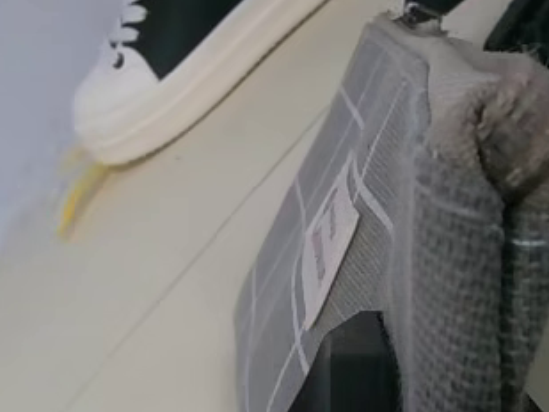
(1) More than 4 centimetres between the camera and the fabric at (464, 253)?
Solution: Yes.
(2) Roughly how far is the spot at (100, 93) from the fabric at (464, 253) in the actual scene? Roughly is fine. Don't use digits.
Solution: Forty-nine centimetres.
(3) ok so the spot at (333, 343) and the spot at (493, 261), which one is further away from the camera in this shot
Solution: The spot at (333, 343).
